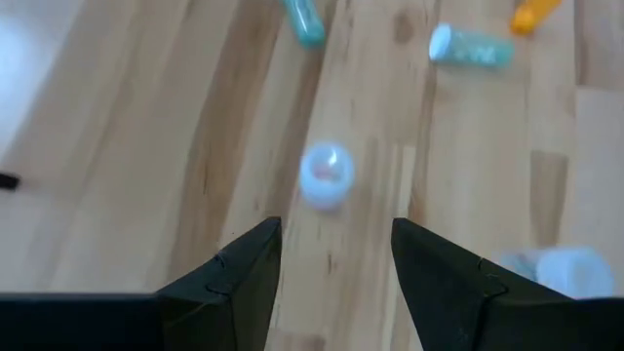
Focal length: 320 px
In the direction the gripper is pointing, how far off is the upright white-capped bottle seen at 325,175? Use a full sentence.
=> In the gripper's forward direction, the gap from the tips to the upright white-capped bottle seen at 325,175 measures 0.077 m.
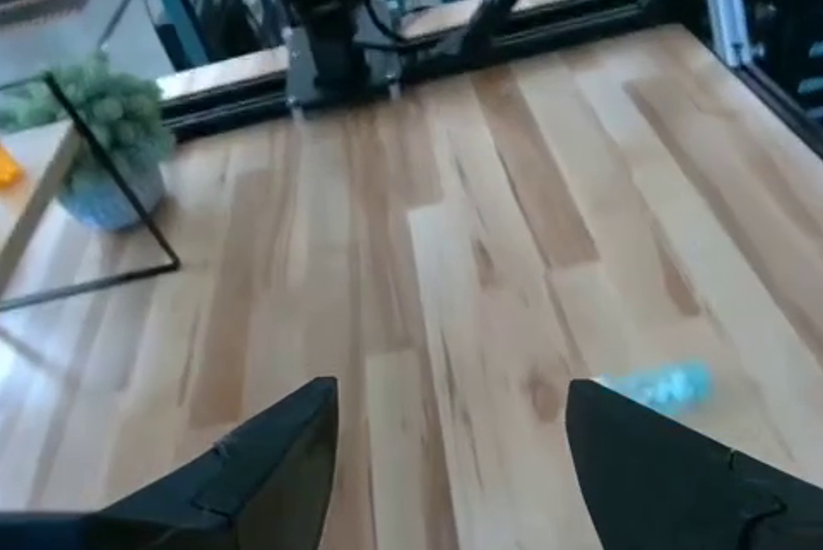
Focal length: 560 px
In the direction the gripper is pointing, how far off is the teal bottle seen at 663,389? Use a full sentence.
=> In the gripper's forward direction, the gap from the tips to the teal bottle seen at 663,389 measures 0.177 m.
